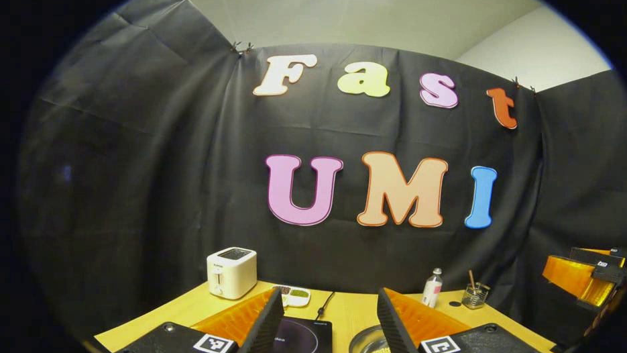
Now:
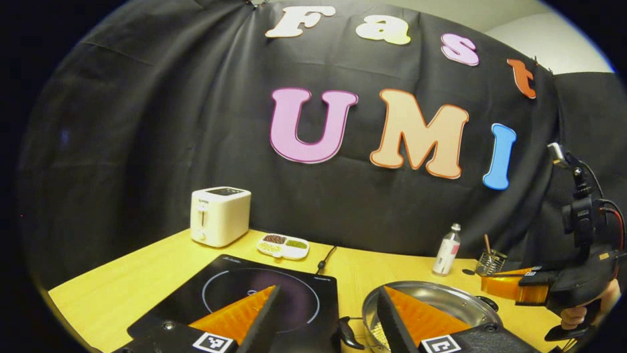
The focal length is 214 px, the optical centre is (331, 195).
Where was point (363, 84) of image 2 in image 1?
[346, 146]
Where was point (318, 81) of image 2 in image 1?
[306, 145]
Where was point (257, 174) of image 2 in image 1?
[260, 233]
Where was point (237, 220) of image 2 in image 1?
[247, 276]
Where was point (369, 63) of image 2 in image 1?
[351, 122]
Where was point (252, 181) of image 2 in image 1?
[256, 239]
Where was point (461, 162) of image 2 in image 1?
[442, 211]
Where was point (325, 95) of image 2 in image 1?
[313, 162]
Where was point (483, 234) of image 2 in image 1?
[468, 270]
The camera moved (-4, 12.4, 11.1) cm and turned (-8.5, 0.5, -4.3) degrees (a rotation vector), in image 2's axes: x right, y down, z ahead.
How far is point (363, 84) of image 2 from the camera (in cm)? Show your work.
Match in image 1: (346, 146)
Lens distortion: too large to triangulate
Depth ≈ 67.8 cm
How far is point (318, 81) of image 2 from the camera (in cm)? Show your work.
Match in image 1: (306, 145)
Lens distortion: too large to triangulate
Depth ≈ 69.3 cm
